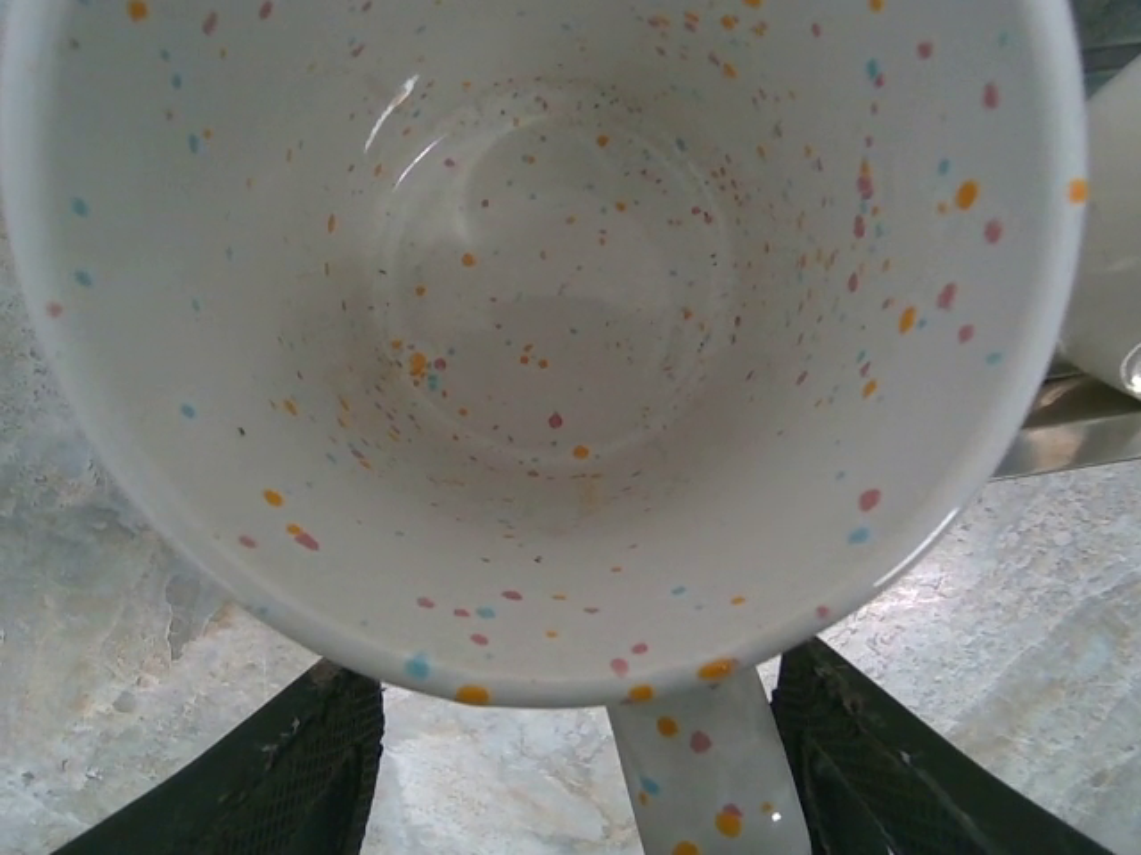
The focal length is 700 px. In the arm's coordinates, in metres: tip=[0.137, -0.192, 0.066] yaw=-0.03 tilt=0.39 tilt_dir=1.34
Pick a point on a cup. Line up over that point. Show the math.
Cup: at (553, 348)
Where the gripper would land: (578, 671)
Offset right in the picture ≈ 0.001 m
Offset up in the picture ≈ 0.045 m
Picture right, in the arm's axes = (cos(yaw), sin(yaw)) = (cos(-0.03), sin(-0.03)) = (1.000, -0.030)
Picture up, in the arm's axes = (-sin(yaw), cos(yaw)) = (0.030, 1.000)
Move = offset right × picture right + offset up × picture up = 0.001 × (1.000, -0.030) + 0.045 × (0.030, 1.000) = (0.002, 0.045) m
New position = tip + move = (0.137, -0.192) + (0.002, 0.045) = (0.139, -0.147) m
Distance to move = √(0.002² + 0.045²) = 0.045 m
Lined up before the move (within 0.02 m)? 0.045 ≥ 0.02, so no
